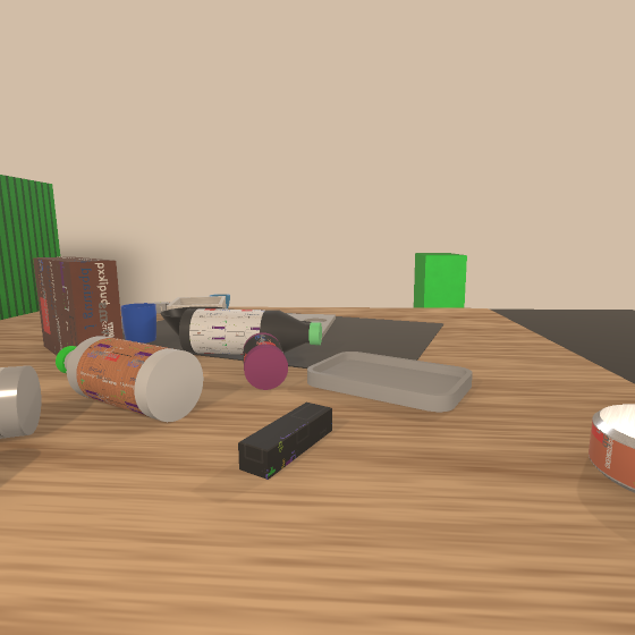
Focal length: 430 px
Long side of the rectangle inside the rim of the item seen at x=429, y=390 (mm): 149
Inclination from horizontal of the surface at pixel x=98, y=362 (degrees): 56
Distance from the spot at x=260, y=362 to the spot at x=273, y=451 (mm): 167
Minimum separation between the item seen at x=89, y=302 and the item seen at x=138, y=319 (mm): 43
